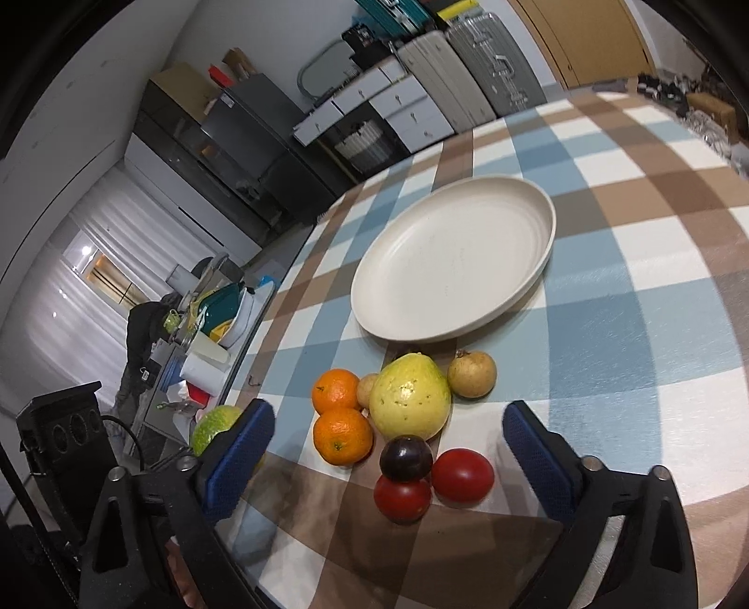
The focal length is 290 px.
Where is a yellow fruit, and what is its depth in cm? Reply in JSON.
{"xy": [408, 402], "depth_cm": 18.5}
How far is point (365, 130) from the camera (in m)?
2.046
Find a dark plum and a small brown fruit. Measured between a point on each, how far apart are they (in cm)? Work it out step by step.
Dark plum: pixel (405, 457), depth: about 16.1 cm
Small brown fruit: pixel (471, 374), depth: about 19.0 cm
Offset across the image: about 6.5 cm
Depth offset = 19.0 - 16.1 = 2.9 cm
Total distance = sqrt(offset across the image^2 + depth offset^2) = sqrt(6.5^2 + 2.9^2) = 7.1 cm
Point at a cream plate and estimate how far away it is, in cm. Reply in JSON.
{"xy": [547, 253], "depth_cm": 19.6}
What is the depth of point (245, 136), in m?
2.207
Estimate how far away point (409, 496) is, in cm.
16.0
